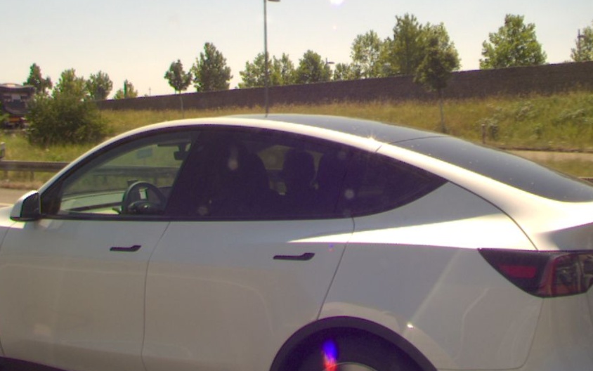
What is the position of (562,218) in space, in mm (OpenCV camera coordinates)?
(992, 119, 2540)

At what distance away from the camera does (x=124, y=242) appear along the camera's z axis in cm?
358

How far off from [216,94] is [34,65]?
19410 mm

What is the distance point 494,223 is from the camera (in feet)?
8.66

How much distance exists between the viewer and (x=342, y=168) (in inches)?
125

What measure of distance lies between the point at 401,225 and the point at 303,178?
1.93 ft

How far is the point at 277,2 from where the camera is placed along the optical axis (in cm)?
2773

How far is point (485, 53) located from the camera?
66.3 m

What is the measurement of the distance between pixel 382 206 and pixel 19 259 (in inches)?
80.8

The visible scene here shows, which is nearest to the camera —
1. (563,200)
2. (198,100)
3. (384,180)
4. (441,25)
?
(563,200)

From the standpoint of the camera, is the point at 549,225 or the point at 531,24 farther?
the point at 531,24

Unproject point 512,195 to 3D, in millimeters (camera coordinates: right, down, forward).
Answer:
(818, 38, 2575)

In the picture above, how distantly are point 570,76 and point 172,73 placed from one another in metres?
28.6

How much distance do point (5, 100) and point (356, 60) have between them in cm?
4311

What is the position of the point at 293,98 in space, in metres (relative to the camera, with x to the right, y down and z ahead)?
(-0.19, -6.42, 52.70)

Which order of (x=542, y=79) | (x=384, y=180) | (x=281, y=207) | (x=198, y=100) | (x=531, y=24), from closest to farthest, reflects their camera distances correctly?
(x=281, y=207)
(x=384, y=180)
(x=542, y=79)
(x=198, y=100)
(x=531, y=24)

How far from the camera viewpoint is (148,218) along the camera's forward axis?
3616mm

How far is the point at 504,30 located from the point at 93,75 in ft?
145

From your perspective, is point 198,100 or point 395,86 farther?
point 198,100

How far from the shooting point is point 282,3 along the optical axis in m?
28.2

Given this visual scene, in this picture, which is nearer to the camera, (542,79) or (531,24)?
(542,79)

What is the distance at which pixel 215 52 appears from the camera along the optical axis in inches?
2484

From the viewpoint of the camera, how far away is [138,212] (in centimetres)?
369
